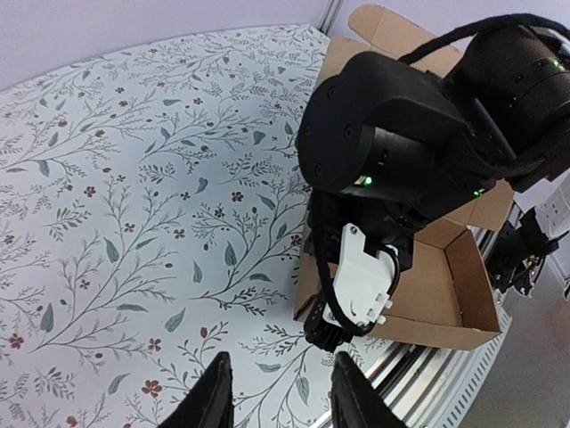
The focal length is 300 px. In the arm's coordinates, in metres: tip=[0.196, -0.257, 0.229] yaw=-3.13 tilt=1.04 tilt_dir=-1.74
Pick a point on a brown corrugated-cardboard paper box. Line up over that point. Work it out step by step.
Brown corrugated-cardboard paper box: pixel (443, 305)
Spot straight below the gripper: (216, 378)
Gap right in the picture ≈ 0.306 m
Gap up in the picture ≈ 0.090 m
Picture right, in the arm's axes = (cos(yaw), sin(yaw)) = (cos(-3.13), sin(-3.13)) = (-1.000, -0.012)
Picture up, in the arm's axes = (-sin(yaw), cos(yaw)) = (0.012, -1.000)
Move = gap right * picture right + gap up * picture up = 0.306 * (-1.000, -0.012) + 0.090 * (0.012, -1.000) = (-0.305, -0.094) m
Target = tip + move = (0.196, -0.257) + (-0.305, -0.094) = (-0.109, -0.351) m
Length of the move = sqrt((-0.305)^2 + (-0.094)^2) = 0.319 m
Lined up already (within 0.02 m)? 0.319 >= 0.02, so no
